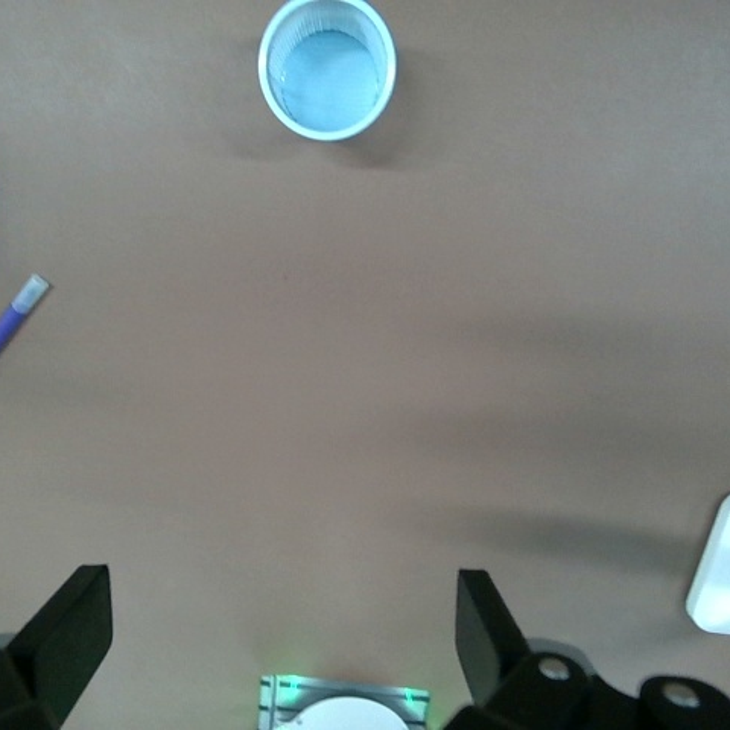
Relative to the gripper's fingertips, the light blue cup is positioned 1.3 cm to the right, 27.2 cm up and 33.4 cm forward.
